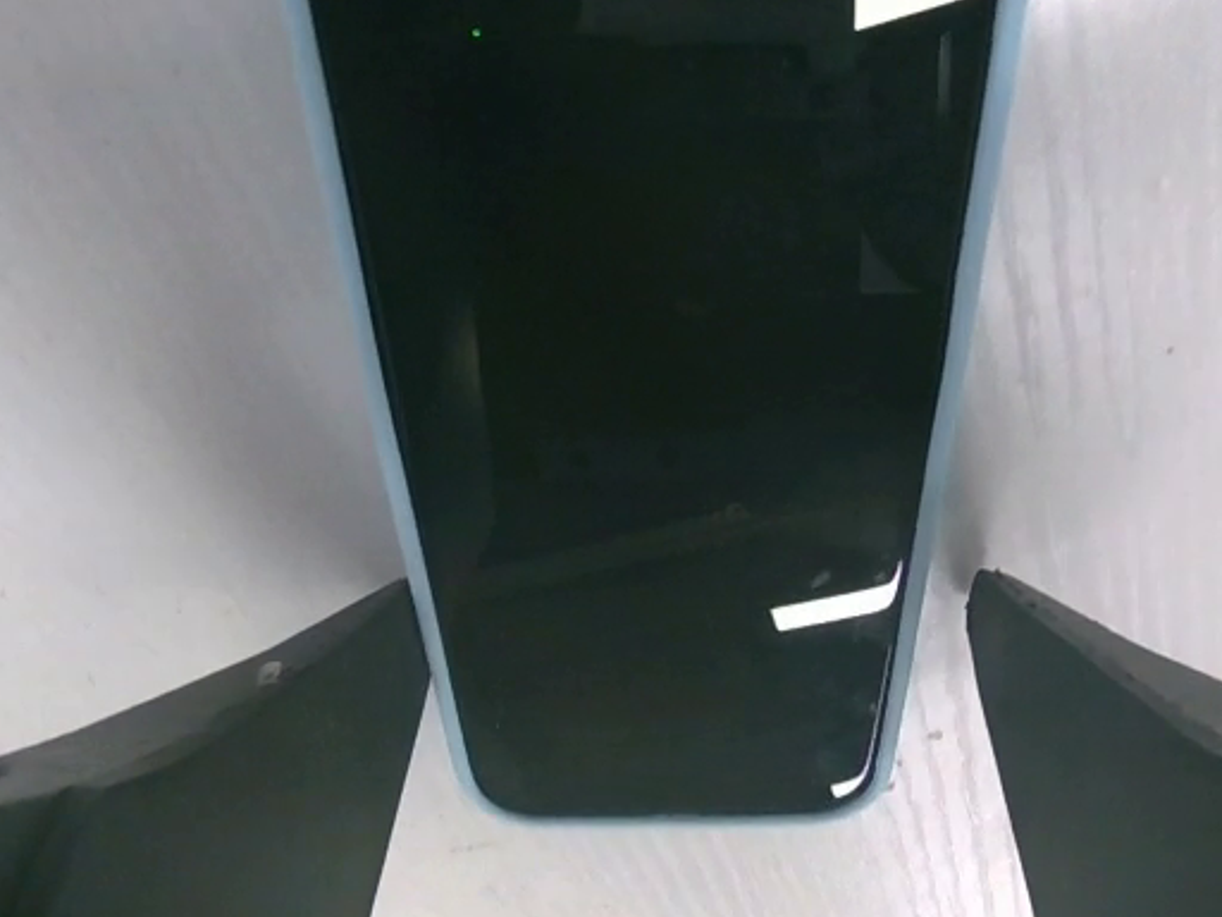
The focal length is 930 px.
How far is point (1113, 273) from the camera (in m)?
0.12
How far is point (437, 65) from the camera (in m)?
0.10
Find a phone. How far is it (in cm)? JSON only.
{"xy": [662, 149], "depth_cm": 10.2}
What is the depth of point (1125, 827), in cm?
9.5
